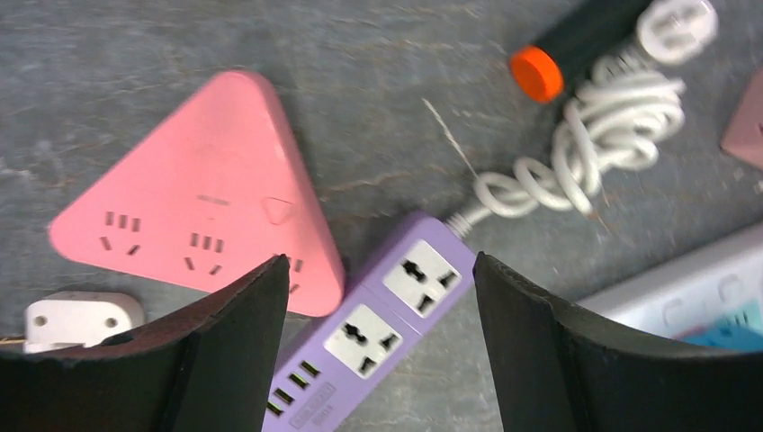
Would sliding the white plug a little rightward in the image bring it nearer to the pink triangular socket block at (198, 202)?
no
If the white plug were nudged slightly to the left from the camera's view, would the white plug and the pink triangular socket block at (198, 202) end up further apart or closer together?
closer together
Which has less clearance from the photo's bottom edge, the white plug or the pink triangular socket block at (198, 202)?
the pink triangular socket block
If you crop this photo a little at a time from the top edge, which of the white plug or the pink triangular socket block at (198, 202) gets cut off first?
the white plug
